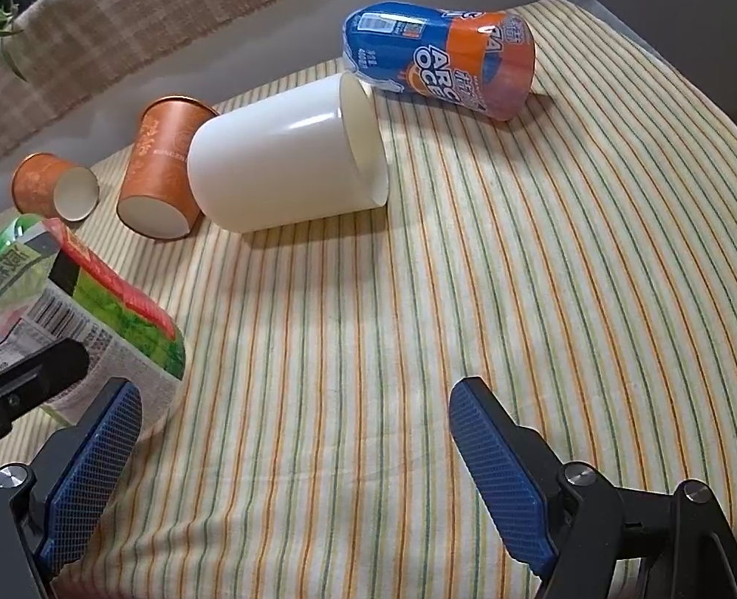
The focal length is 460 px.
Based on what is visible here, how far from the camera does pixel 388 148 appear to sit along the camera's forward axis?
274 millimetres

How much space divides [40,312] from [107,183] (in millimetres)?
299

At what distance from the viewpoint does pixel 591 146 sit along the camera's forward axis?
0.734 ft

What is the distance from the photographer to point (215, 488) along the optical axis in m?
0.18

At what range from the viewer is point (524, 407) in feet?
0.55

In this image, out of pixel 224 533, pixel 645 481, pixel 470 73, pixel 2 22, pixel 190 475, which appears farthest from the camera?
pixel 2 22

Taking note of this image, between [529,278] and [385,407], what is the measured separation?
8.4cm

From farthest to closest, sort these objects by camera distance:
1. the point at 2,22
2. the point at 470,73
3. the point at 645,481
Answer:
1. the point at 2,22
2. the point at 470,73
3. the point at 645,481

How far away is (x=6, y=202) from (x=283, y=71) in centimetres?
46.0

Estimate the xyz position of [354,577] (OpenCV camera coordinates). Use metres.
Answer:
(-0.001, 0.104, 0.147)

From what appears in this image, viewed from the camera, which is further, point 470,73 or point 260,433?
point 470,73

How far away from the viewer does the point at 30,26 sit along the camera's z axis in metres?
0.31

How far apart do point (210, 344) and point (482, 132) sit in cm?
20.0

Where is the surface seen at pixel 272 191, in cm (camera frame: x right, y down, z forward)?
(-4.7, -5.3, 21.7)

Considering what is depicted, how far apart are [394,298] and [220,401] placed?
9.7cm

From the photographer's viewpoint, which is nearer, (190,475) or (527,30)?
(190,475)

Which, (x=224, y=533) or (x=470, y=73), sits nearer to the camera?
(x=224, y=533)

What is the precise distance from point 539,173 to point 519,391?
120mm

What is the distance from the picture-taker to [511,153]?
0.24 metres

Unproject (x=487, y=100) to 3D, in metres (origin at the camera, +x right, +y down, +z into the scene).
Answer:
(0.070, -0.108, 0.231)

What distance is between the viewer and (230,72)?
40.9cm

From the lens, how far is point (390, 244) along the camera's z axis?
0.23 metres

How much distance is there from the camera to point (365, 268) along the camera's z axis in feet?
0.75
